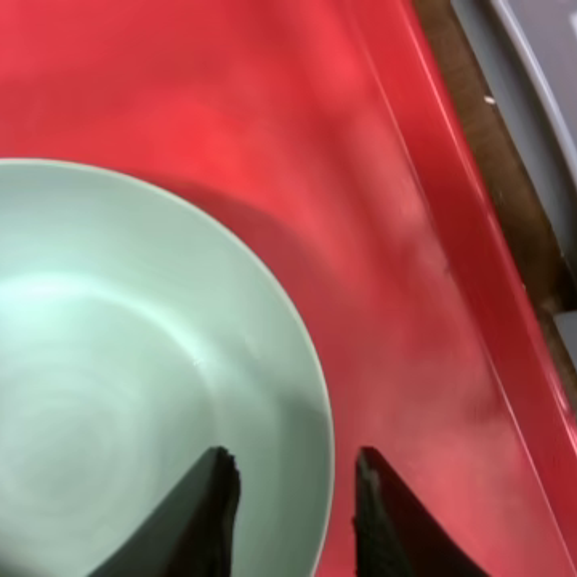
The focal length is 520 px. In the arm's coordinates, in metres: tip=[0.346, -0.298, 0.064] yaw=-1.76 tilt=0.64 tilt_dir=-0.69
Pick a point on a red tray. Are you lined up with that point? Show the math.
Red tray: at (262, 103)
Where the gripper would land, going straight down: (240, 435)
Offset right in the picture ≈ 0.012 m
Offset up in the picture ≈ 0.102 m
Picture right, in the arm's axes = (cos(yaw), sin(yaw)) = (cos(-1.76), sin(-1.76)) = (-0.188, -0.982)
Picture up, in the arm's axes = (-sin(yaw), cos(yaw)) = (0.982, -0.188)
Move = offset right · picture right + offset up · picture up = 0.012 · (-0.188, -0.982) + 0.102 · (0.982, -0.188) = (0.098, -0.031) m
New position = tip + move = (0.346, -0.298) + (0.098, -0.031) = (0.444, -0.329) m
Length of the move = √(0.098² + (-0.031)²) = 0.103 m
Lined up (within 0.02 m)? 0.103 ≥ 0.02, so no
